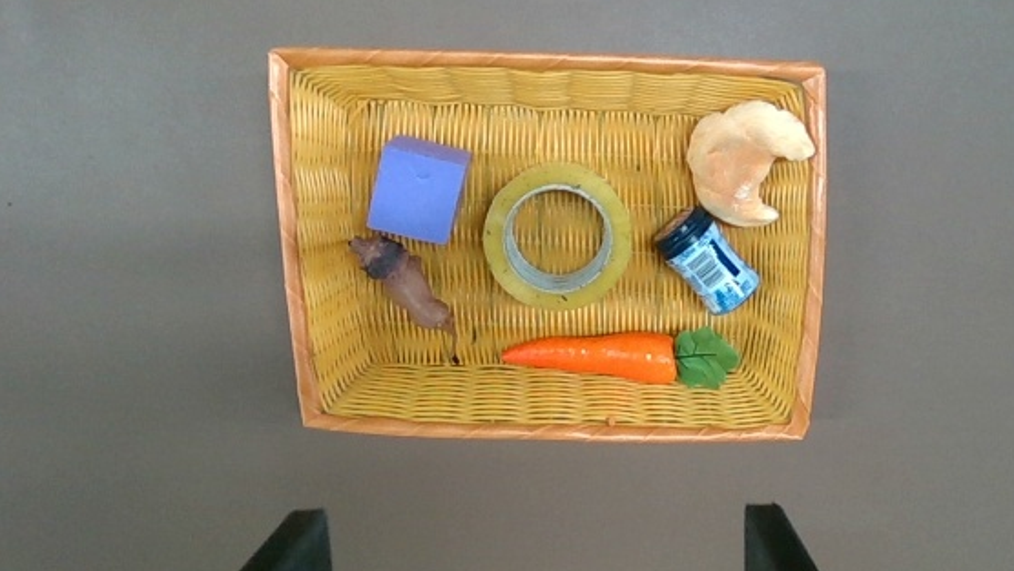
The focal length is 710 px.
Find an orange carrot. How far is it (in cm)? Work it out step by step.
Pixel: (628, 356)
Endpoints: (528, 342), (676, 361)
Apparent size = √((676 - 528)² + (361 - 342)²) = 149 px
Actual size ≈ 12.2 cm
Distance from the camera = focal length × actual size / apparent size = 710 × 12.2 / 149 = 58.1 cm
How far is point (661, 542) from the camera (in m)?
0.628
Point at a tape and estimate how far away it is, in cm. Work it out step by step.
Pixel: (538, 289)
Endpoints: (484, 236), (630, 236)
Apparent size = 630 - 484 = 146 px
Actual size ≈ 10.9 cm
Distance from the camera = focal length × actual size / apparent size = 710 × 10.9 / 146 = 53.0 cm
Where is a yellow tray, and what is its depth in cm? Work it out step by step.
Pixel: (615, 115)
Endpoints: (281, 240), (823, 251)
Apparent size = √((823 - 281)² + (251 - 240)²) = 542 px
Actual size ≈ 39.5 cm
Distance from the camera = focal length × actual size / apparent size = 710 × 39.5 / 542 = 51.7 cm
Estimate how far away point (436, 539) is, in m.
0.624
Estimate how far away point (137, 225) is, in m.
0.575
